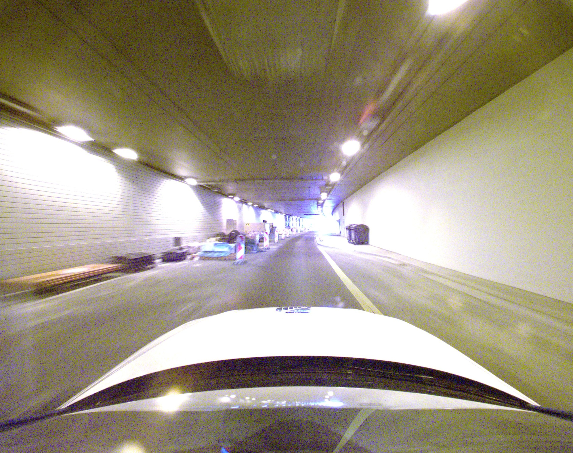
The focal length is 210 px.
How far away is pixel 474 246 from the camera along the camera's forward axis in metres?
5.80

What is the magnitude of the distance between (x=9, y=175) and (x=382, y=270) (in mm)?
10525

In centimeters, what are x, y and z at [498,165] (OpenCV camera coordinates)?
(488, -138, 502)

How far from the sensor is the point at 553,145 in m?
3.92

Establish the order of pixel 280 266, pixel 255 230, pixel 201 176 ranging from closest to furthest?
pixel 280 266, pixel 201 176, pixel 255 230

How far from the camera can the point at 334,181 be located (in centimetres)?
1411

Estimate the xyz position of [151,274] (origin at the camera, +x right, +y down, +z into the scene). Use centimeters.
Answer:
(-466, 162, 717)

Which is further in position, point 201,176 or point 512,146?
point 201,176

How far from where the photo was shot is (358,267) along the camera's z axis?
25.5ft

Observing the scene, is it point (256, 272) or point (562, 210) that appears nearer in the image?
point (562, 210)

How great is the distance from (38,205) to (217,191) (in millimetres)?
11176

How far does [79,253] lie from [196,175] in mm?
6574

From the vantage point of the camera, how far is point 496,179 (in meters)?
5.10

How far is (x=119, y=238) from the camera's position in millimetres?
8350

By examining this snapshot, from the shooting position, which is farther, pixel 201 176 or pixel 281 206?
pixel 281 206

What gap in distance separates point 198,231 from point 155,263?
6.45 m

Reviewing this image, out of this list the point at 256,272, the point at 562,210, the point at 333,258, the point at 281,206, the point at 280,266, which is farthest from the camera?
the point at 281,206

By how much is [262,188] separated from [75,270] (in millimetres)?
11944

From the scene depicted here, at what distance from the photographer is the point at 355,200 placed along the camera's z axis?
1909 centimetres

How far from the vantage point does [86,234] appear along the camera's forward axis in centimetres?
711

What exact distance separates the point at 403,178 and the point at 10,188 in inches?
504

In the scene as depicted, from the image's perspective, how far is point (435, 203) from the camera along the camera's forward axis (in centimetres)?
742

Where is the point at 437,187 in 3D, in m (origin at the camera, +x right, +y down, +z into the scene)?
(5.00, -1.27, 7.31)
